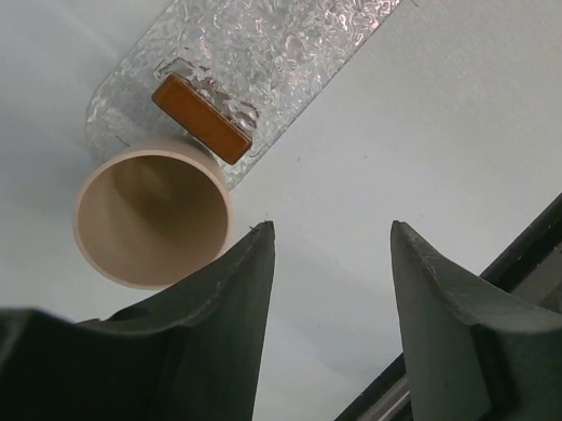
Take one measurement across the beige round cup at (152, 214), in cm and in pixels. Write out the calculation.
Real size ≈ 7.9 cm
Edges: (81, 250), (223, 179)
Apparent size = √((223 − 81)² + (250 − 179)²) = 159 px
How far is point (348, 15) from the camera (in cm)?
31.5
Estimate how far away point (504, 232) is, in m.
0.407
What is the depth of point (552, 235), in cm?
42.4
